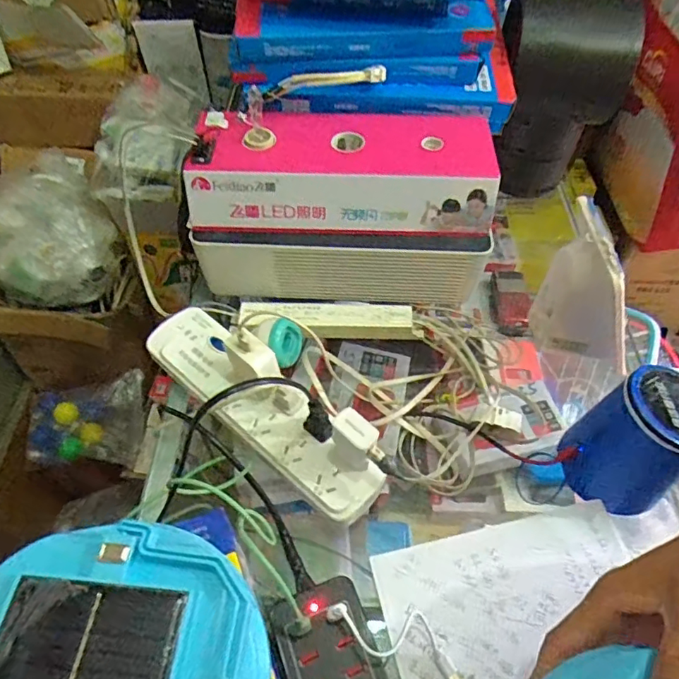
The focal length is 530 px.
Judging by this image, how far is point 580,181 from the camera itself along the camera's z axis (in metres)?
1.107

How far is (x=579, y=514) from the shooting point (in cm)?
45.9

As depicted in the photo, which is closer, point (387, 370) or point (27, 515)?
point (387, 370)

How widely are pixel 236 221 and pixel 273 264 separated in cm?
5.8

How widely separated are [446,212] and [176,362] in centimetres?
30.3

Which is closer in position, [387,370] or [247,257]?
[247,257]

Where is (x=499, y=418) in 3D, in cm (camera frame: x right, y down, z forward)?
(14.6, 7.3, 48.3)

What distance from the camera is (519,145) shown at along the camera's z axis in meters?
0.669

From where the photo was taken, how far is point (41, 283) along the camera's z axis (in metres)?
0.898

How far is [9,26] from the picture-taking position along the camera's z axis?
3.184 feet

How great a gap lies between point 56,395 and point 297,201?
2.824 ft

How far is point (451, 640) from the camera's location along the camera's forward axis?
1.324 feet

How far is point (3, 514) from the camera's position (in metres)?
1.143

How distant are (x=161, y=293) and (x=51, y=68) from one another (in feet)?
1.512

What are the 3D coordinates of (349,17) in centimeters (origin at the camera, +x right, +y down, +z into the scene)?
(1.0, -31.3, 51.5)

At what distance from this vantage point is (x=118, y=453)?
1.051 m

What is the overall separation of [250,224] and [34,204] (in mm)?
583

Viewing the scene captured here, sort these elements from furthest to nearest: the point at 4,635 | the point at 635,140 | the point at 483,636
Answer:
the point at 635,140 > the point at 483,636 > the point at 4,635

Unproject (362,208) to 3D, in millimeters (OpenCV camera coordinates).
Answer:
(22, -128, 515)

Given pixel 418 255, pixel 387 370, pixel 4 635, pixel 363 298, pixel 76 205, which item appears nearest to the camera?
pixel 4 635

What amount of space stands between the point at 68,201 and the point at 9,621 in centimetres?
79.5

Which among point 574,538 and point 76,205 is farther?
point 76,205

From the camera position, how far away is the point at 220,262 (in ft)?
1.816
